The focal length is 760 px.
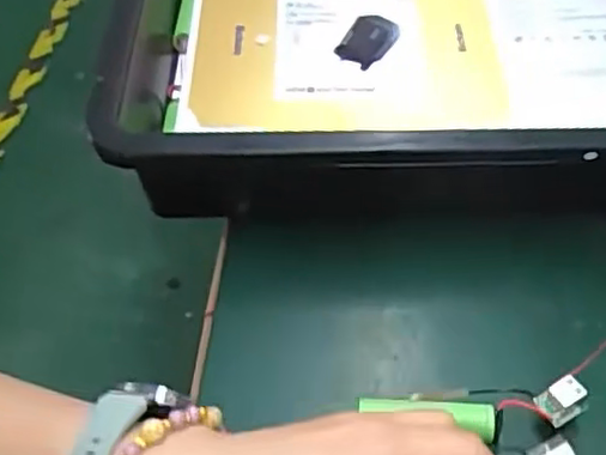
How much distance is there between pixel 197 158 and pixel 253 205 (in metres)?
0.06

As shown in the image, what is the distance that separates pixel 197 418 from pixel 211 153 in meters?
0.14

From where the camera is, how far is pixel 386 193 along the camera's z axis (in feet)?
1.39

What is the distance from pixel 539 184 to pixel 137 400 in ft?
0.78

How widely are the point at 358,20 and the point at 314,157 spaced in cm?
18.1

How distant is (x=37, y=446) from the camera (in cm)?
32.0

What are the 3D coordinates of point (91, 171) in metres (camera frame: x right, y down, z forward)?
(-0.447, -0.120, 1.735)

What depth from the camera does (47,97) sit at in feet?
5.67

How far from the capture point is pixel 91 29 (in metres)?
1.92

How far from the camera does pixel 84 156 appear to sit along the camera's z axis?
1.72 m

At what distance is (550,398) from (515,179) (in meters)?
0.12

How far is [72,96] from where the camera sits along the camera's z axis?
171.9 centimetres

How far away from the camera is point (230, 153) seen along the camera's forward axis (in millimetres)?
392

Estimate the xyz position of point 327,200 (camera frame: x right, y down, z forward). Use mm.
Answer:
(15, -15, 437)

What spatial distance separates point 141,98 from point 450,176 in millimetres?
212

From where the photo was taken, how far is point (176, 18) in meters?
0.59

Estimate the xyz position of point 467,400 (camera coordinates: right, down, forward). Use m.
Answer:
(0.080, 0.084, 0.363)

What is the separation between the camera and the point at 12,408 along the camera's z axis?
12.97 inches
